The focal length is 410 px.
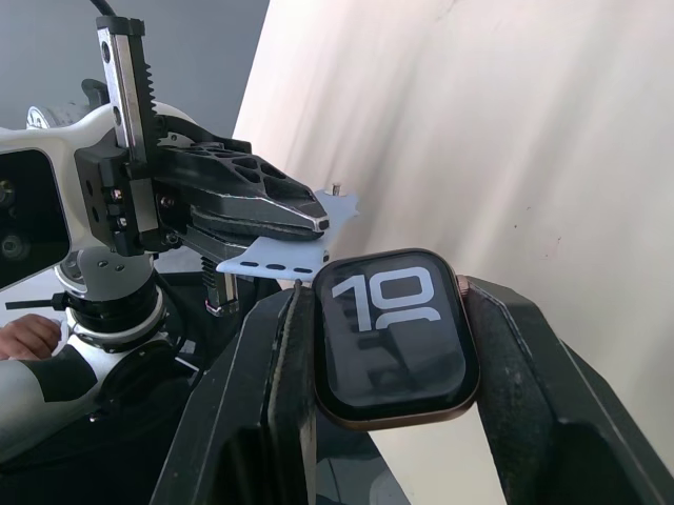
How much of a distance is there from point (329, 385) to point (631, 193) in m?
0.109

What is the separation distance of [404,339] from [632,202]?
0.090 meters

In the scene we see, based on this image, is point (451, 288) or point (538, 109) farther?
point (538, 109)

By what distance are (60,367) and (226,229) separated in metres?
0.240

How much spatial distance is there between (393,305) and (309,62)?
15.17 inches

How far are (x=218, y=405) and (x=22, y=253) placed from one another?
12.5 centimetres

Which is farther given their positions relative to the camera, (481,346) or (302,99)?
(302,99)

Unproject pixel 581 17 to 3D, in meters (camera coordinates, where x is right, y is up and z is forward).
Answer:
(0.090, 0.085, 0.151)

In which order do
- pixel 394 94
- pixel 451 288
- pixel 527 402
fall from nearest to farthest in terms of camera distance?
pixel 527 402 < pixel 451 288 < pixel 394 94

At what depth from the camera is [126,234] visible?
0.149 metres

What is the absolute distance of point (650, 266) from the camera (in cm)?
11.6

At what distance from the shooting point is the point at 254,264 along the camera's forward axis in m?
0.108

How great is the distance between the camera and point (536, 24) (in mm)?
168

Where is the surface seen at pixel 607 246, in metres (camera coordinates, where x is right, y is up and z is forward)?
(0.084, 0.001, 0.127)

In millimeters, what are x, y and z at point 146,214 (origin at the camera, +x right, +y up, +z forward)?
(-69, 13, 150)

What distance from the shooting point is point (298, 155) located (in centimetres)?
39.0

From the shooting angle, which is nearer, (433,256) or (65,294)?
(433,256)

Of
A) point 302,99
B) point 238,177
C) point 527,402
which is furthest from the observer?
point 302,99

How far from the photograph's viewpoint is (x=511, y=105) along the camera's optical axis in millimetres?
172

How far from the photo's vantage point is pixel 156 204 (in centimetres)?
15.2

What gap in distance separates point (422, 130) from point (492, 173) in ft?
0.205

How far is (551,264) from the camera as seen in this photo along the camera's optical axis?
0.467 ft

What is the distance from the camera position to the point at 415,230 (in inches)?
8.41
